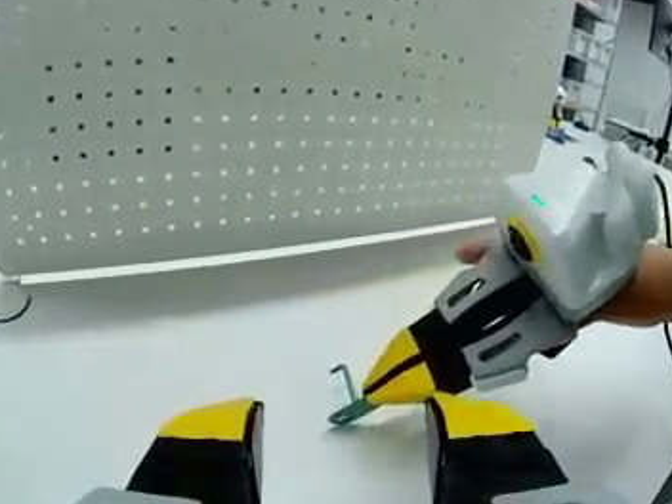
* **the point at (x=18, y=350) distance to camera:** 25.1 cm
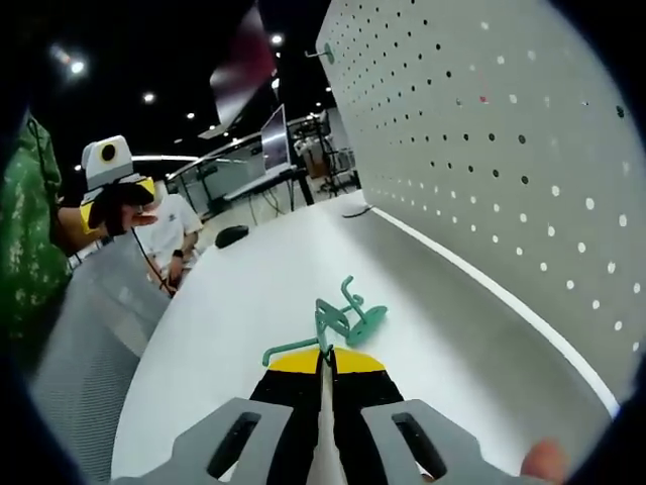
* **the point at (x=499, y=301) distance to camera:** 13.1 cm
